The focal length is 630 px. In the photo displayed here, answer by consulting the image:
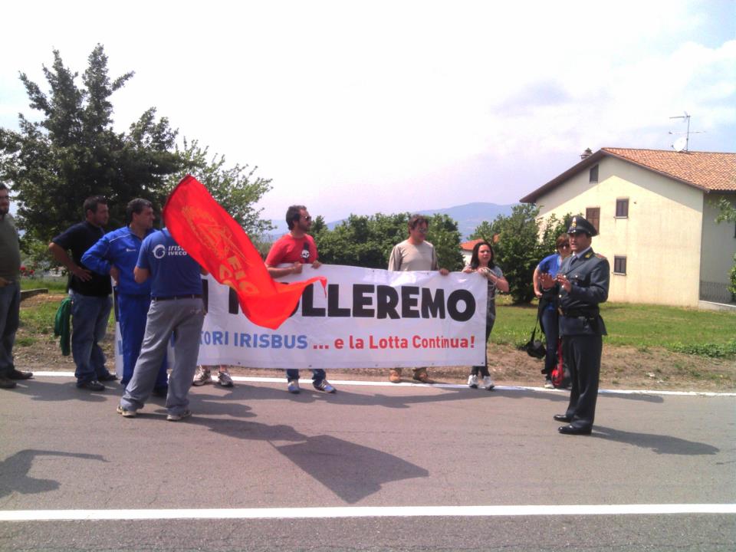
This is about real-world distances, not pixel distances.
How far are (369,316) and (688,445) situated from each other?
3651 mm

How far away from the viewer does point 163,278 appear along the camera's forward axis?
5.55 metres

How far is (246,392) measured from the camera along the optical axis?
6.88 metres

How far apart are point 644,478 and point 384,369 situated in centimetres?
415

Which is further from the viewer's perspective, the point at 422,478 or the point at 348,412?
the point at 348,412

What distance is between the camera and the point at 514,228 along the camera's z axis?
30.3 m

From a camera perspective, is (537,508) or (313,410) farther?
(313,410)

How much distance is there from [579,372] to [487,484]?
6.26 ft

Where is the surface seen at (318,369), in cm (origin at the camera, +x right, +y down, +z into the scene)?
(-57, 108, 726)

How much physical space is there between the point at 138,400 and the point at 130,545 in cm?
246

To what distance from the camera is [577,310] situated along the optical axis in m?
5.89

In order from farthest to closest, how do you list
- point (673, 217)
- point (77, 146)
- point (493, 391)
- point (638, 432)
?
point (673, 217)
point (77, 146)
point (493, 391)
point (638, 432)

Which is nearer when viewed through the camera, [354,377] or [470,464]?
[470,464]

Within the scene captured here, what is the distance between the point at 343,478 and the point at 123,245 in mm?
3400

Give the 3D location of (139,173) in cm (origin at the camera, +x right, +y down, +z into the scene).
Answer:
(-539, -241, 1477)

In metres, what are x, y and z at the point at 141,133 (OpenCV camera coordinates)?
(-5.61, -3.52, 15.51)

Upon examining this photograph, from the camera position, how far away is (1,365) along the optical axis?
6637 mm

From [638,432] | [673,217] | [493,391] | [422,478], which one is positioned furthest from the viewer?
[673,217]

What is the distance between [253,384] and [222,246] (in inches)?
95.2

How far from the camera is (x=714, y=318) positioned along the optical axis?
78.4 ft

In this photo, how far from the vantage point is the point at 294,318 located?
7.43 metres

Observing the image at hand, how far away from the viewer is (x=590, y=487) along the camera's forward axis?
178 inches

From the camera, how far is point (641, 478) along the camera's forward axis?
4.79 m
